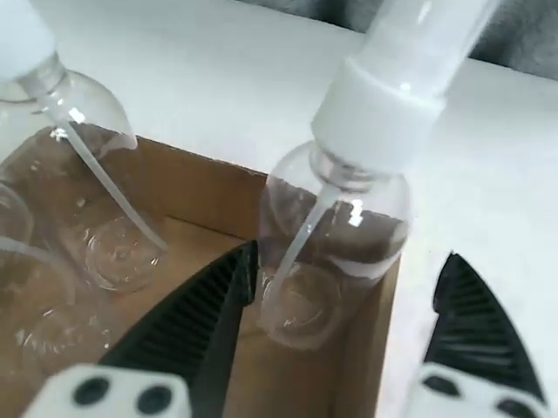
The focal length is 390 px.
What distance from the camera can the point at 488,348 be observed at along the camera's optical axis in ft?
0.275

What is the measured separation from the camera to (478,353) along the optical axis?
0.271 feet

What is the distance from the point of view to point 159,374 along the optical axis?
3.16 inches

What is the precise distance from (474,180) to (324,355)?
0.143 meters

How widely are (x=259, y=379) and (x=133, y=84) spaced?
20.5 centimetres

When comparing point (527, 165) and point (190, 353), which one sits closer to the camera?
point (190, 353)

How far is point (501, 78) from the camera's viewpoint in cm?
30.0

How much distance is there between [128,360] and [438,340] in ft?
0.219

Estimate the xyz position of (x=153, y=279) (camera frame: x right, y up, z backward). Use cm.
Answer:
(-6.2, -3.3, -18.4)

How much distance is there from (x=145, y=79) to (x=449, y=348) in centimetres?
25.4

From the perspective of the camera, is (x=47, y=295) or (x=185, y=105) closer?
(x=47, y=295)

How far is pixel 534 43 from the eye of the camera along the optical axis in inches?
11.12

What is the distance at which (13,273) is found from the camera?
177 millimetres

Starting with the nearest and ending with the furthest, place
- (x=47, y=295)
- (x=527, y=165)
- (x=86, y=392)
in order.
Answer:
(x=86, y=392) → (x=47, y=295) → (x=527, y=165)

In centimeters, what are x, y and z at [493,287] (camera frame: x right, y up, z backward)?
(10.2, -3.9, -19.6)

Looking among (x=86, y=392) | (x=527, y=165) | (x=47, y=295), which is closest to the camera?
(x=86, y=392)

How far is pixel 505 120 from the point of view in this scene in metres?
0.272

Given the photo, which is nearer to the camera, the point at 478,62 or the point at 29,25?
the point at 29,25

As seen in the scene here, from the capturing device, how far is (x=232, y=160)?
0.231 metres

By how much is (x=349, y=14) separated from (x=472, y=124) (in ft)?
0.432

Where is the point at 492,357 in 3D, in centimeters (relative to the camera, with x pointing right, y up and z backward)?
(4.2, -3.1, -8.2)

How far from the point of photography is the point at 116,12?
0.312 meters

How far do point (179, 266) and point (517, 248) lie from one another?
0.177m
